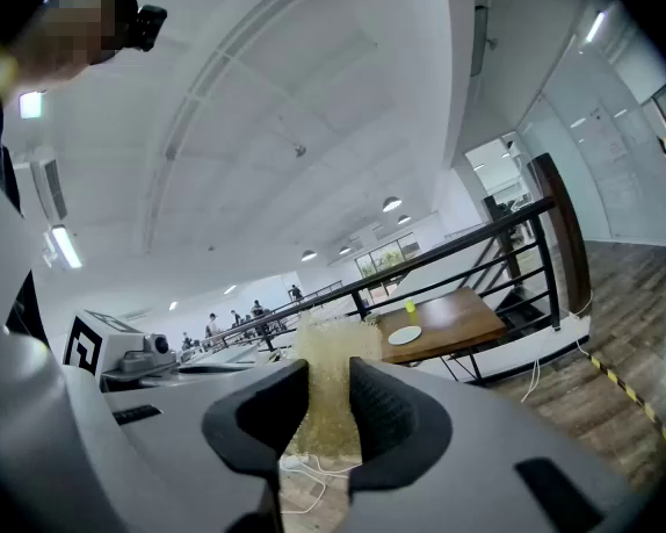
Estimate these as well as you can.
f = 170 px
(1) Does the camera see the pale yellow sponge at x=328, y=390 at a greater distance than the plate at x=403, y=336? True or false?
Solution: false
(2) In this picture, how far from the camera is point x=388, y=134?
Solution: 335 cm
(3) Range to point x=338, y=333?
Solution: 12 cm
